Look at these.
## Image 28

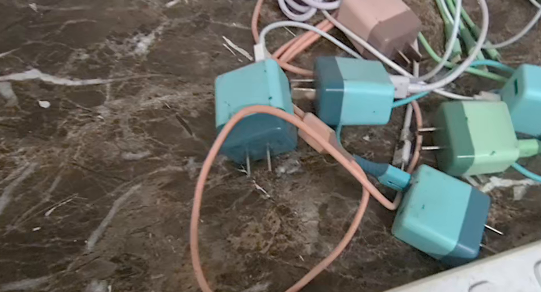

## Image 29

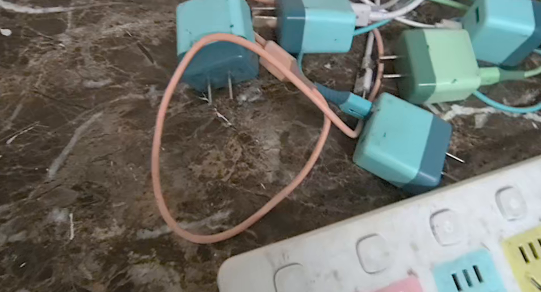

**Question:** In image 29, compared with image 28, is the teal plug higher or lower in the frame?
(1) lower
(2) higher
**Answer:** 2

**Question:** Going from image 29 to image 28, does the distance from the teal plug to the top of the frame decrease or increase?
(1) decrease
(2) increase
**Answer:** 2

